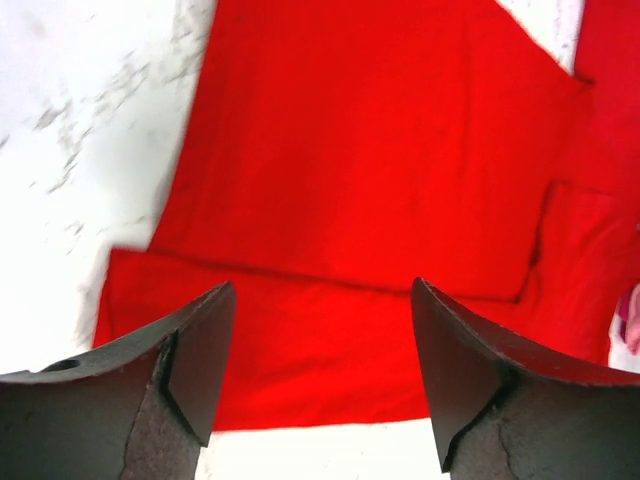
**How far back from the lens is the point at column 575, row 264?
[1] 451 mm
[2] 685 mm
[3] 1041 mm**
[1]

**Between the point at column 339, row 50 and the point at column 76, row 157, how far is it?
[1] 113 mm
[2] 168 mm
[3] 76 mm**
[2]

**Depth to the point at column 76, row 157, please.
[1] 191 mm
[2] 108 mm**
[1]

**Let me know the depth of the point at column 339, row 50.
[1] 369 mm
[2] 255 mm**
[2]

